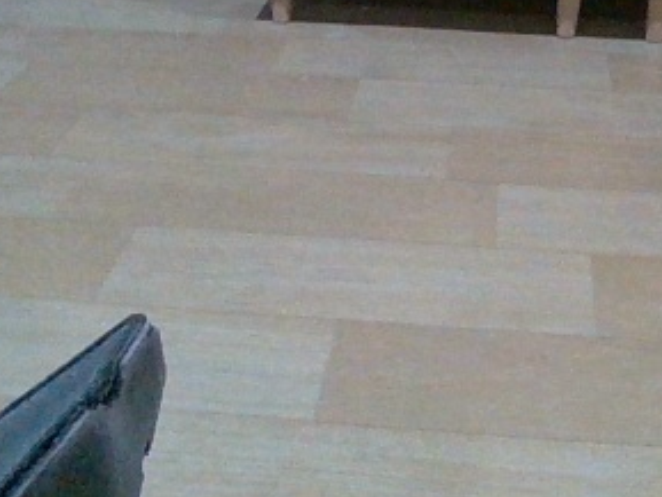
Has the spot at pixel (303, 179) got more than 440 millimetres of space between it and the camera?
yes
Has the spot at pixel (599, 95) got more than 2000 millimetres of space between it and the camera?
no
Has the spot at pixel (518, 349) got more than 500 millimetres of space between it and the camera?
yes
Has the spot at pixel (294, 230) got more than 2100 millimetres of space between it and the camera?
no
Has the spot at pixel (298, 248) got more than 430 millimetres of space between it and the camera?
yes
Has the spot at pixel (637, 124) got more than 2200 millimetres of space between it and the camera?
no
camera to the spot at pixel (491, 413) distance pls
772 millimetres
